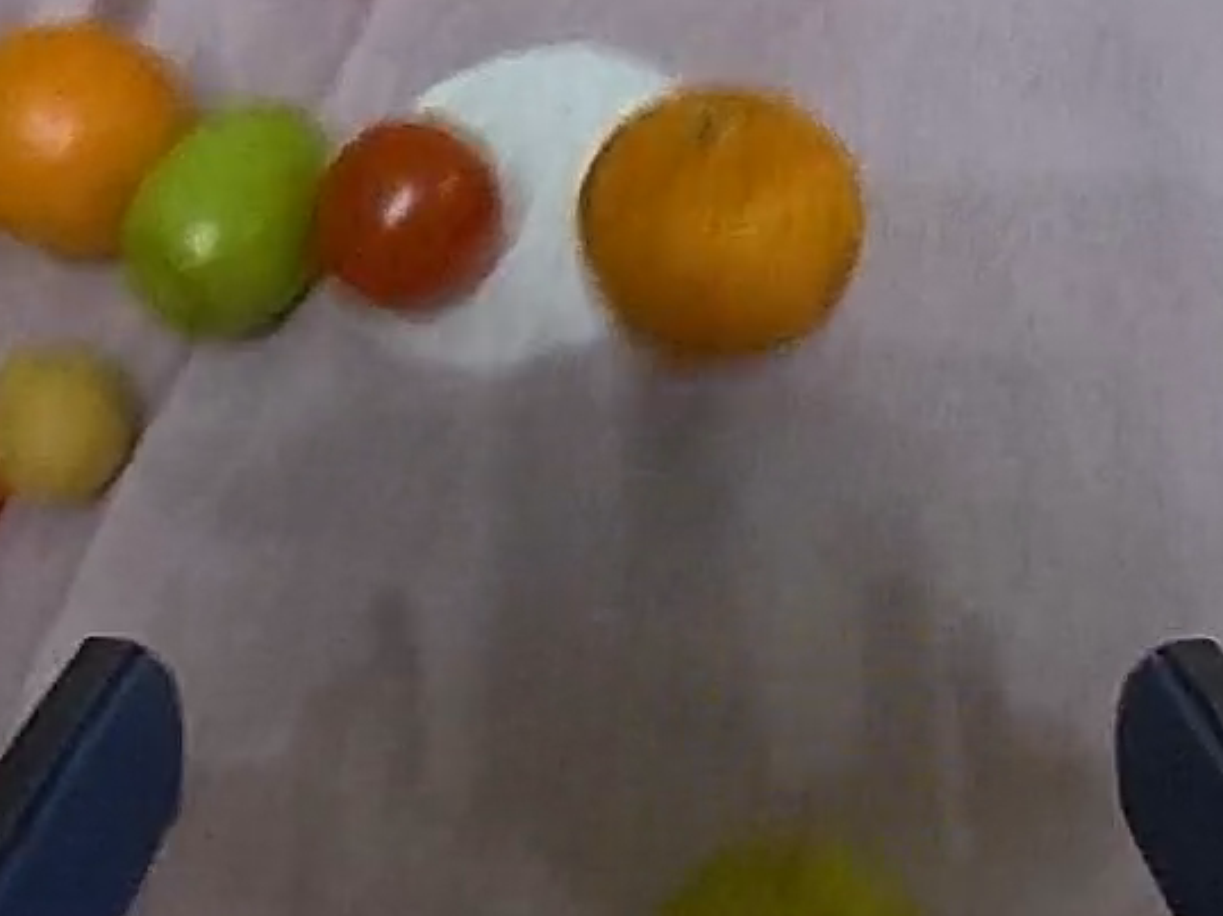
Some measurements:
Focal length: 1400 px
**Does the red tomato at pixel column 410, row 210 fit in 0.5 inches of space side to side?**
No.

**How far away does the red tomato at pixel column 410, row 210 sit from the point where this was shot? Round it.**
8 inches.

